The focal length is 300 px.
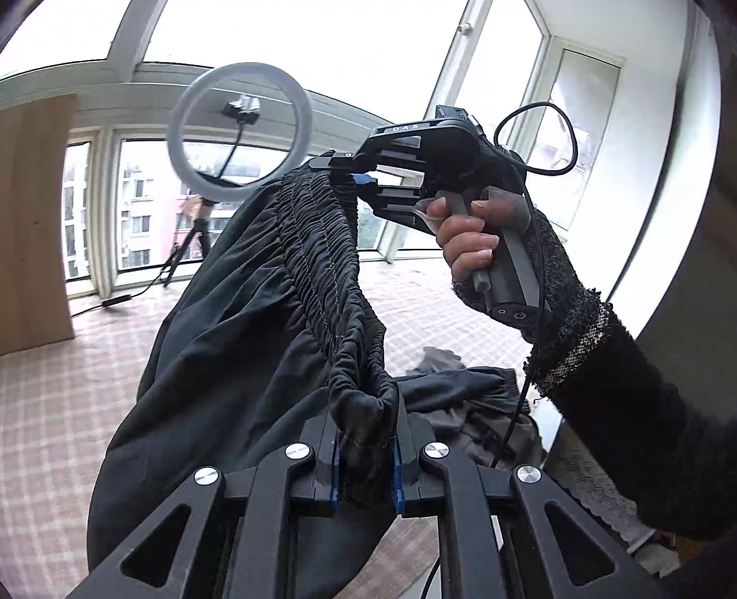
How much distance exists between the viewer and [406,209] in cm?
25.4

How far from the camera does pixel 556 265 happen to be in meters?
0.151

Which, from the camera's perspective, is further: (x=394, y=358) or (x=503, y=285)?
(x=394, y=358)

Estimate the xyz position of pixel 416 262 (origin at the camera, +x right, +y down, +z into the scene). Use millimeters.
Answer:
(186, -144, 1162)

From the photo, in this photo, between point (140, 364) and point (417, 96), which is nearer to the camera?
point (140, 364)

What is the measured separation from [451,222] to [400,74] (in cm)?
81.6

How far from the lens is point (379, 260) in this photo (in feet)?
3.411

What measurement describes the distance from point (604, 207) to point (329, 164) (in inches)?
60.84

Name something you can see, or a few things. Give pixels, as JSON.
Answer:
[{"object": "black garment", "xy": [236, 334]}, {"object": "gathered elastic waistband", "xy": [319, 256]}, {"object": "ring light", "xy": [239, 124]}, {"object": "wooden panel", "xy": [26, 227]}]

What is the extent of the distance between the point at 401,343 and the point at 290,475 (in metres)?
0.588

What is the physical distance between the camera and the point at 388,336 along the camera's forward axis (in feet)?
2.118

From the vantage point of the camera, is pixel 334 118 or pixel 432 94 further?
pixel 432 94

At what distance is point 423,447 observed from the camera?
0.076 meters

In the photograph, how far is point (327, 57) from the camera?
0.555 meters

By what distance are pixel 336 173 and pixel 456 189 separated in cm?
9.4

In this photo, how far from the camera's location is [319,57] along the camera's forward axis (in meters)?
0.544

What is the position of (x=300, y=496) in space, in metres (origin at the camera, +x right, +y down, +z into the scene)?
(-0.017, 0.047, 0.060)

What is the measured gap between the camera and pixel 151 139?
0.401 m
